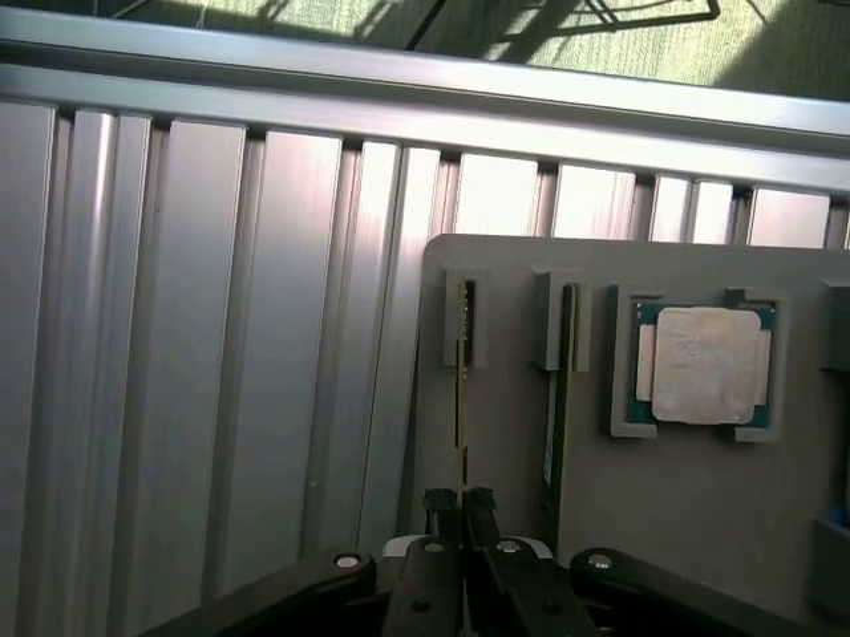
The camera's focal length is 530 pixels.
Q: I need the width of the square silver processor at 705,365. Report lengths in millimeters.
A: 39 mm wide.
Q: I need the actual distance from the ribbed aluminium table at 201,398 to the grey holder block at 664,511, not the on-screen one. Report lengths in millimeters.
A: Looks like 194 mm.
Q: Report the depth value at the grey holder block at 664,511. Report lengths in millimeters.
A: It's 208 mm away.
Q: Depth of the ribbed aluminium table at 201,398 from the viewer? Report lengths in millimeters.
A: Close to 216 mm.
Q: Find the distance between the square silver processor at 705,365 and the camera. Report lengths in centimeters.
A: About 19.3 cm.
